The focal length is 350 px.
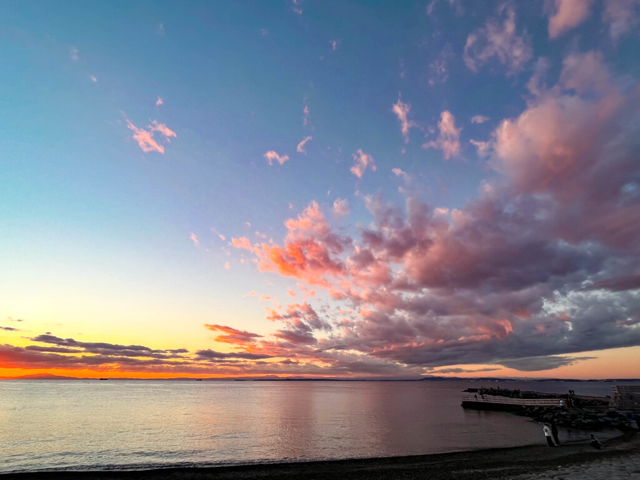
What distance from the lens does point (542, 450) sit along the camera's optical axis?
1200 inches

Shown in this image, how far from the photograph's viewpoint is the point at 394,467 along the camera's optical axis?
26109 mm

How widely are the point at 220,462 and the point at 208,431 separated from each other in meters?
18.7

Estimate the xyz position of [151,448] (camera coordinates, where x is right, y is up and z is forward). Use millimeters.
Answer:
(-16980, -21012, 35031)

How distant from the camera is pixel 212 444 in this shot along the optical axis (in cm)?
3706

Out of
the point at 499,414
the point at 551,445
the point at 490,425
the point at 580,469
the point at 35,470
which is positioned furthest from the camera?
the point at 499,414

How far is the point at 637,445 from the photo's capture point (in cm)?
3006

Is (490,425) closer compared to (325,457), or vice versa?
(325,457)

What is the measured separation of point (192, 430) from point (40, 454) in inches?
695

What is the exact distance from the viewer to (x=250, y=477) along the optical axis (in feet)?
78.5

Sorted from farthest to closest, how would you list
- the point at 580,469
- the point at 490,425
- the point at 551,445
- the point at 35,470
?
the point at 490,425, the point at 551,445, the point at 35,470, the point at 580,469

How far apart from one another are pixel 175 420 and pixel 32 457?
2774cm

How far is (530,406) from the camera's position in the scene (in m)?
68.1

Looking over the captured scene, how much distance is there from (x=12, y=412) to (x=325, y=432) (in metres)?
65.8

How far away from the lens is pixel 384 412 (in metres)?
73.8

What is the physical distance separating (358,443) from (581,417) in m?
36.4

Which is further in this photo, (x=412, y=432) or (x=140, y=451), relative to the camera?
(x=412, y=432)

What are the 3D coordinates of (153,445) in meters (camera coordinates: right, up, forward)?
(-17.52, -21.60, 36.56)

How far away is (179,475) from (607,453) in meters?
32.6

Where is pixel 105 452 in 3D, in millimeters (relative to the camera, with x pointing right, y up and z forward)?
(-20233, -20056, 32750)

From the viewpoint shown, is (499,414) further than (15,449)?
Yes

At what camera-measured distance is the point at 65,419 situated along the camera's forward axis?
188 feet

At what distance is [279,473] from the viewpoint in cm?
2488
